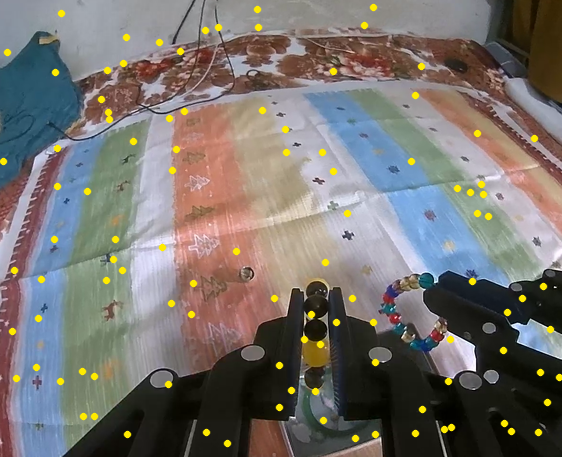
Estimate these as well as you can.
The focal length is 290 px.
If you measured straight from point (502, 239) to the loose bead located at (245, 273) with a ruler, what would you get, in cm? 40.2 cm
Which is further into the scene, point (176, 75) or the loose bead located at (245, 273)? Point (176, 75)
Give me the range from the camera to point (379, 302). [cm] 32.8 cm
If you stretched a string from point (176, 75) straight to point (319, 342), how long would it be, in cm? 86.7 cm
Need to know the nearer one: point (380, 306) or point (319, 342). Point (319, 342)
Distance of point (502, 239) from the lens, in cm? 37.7 cm
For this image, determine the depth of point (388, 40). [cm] 87.4 cm
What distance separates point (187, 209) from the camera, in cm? 43.1 cm
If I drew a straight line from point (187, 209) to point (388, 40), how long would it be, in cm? 96.1 cm
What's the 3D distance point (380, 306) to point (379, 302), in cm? 0.6 cm
